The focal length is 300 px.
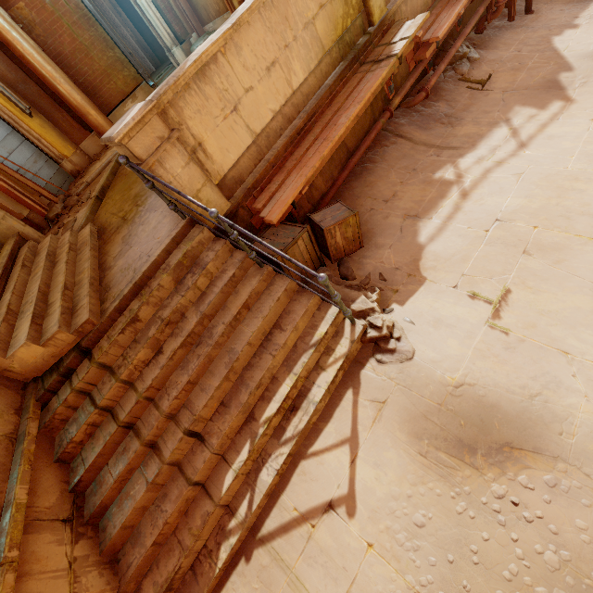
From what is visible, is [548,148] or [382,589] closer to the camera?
[382,589]

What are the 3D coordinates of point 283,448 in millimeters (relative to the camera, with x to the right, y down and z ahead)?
(-145, 1645, 3199)

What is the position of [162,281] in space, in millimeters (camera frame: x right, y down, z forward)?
(-1695, -194, 3754)

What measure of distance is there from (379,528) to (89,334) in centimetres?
373

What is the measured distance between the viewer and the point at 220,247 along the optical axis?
387 cm

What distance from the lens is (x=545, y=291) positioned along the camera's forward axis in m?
3.44

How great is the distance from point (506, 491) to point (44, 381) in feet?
16.0

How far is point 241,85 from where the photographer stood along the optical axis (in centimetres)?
398

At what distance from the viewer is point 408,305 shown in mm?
3795

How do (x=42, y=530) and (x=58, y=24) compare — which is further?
(x=58, y=24)

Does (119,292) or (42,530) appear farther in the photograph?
(119,292)

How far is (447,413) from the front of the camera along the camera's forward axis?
2936 millimetres

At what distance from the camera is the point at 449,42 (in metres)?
6.95

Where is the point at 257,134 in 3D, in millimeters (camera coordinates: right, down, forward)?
(-579, -2377, 4359)

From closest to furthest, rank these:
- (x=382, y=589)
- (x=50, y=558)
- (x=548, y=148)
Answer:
(x=382, y=589), (x=50, y=558), (x=548, y=148)

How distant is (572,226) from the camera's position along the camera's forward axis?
378cm

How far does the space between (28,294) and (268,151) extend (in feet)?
13.2

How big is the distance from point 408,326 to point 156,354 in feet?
10.2

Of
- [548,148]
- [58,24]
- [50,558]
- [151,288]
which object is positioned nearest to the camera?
[50,558]

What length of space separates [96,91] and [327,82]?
7551mm

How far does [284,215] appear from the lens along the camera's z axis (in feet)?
15.0

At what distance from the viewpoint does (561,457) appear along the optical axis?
251 cm

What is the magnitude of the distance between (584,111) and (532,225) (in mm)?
3176
